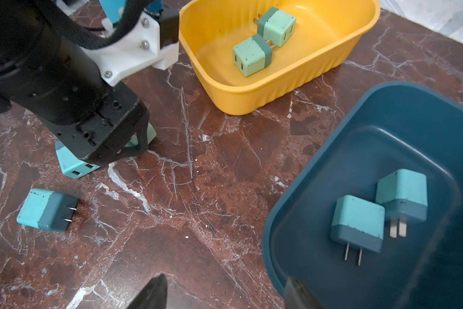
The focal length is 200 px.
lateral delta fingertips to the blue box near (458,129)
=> 24.1 cm to the right
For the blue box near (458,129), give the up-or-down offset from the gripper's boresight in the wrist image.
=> 3.0 cm up
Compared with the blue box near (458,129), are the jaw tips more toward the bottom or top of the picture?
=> bottom
